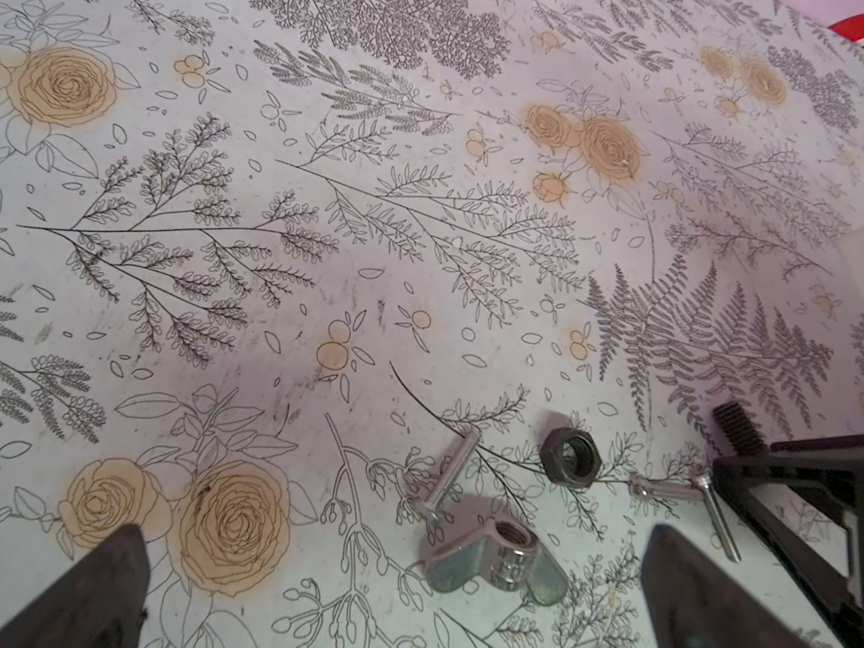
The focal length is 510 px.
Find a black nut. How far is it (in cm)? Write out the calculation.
Pixel: (571, 461)
Endpoints: (544, 470), (596, 446)
Size in the image = sqrt((596 - 544)^2 + (470 - 446)^2) = 57 px
Physical size: about 2.4 cm
Distance from the camera = focal length * physical size / size in the image = 510 * 2.4 / 57 = 21.5 cm
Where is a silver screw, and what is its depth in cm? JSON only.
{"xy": [426, 506], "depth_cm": 18.9}
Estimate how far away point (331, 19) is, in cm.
27.6
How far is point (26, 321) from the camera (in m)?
0.18
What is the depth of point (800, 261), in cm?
30.6
